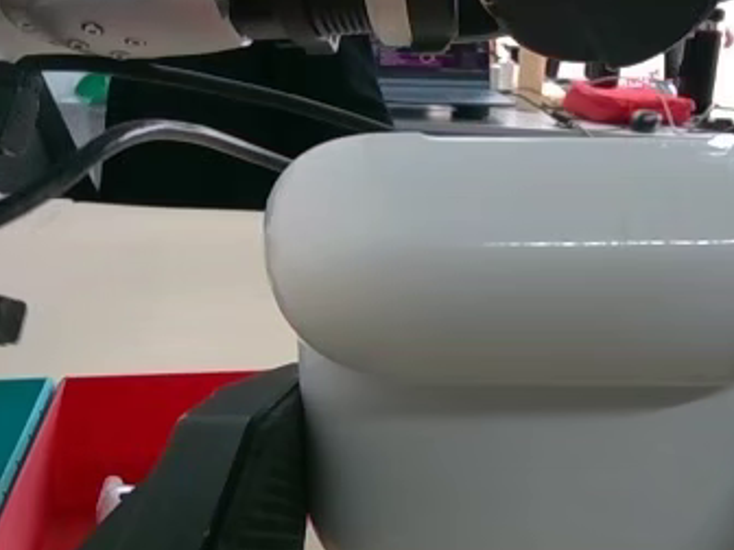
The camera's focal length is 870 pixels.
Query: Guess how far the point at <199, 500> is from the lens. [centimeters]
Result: 7.0
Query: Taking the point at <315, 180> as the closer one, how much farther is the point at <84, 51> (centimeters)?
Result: 17.6
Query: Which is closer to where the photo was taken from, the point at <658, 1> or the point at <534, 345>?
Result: point at <534, 345>
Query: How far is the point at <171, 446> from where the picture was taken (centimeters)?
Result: 7.9
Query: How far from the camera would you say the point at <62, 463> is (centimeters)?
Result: 35.6
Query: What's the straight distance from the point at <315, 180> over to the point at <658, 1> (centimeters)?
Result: 17.4
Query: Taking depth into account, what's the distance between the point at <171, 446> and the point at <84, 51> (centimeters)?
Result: 20.1
